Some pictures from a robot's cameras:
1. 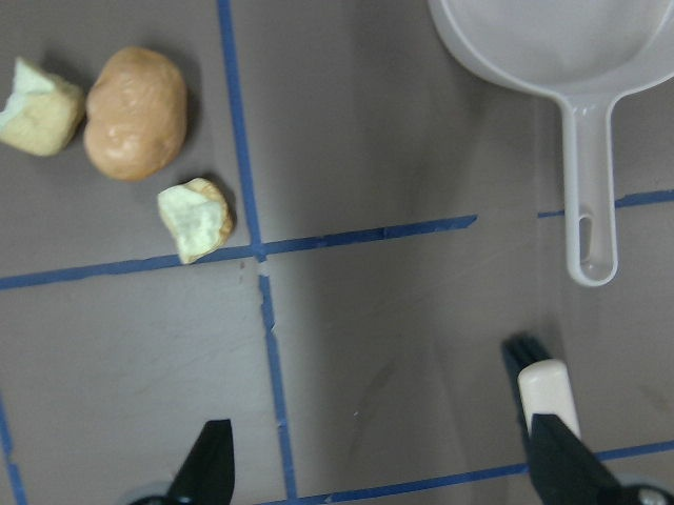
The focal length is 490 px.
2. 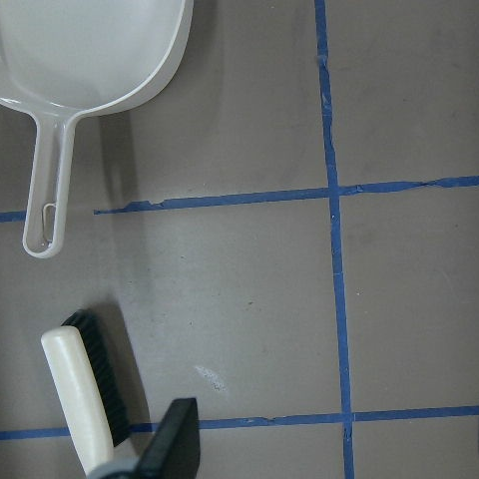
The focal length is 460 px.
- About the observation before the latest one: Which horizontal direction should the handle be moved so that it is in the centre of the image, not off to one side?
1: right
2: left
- 2
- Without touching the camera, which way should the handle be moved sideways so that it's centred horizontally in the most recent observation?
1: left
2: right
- 2
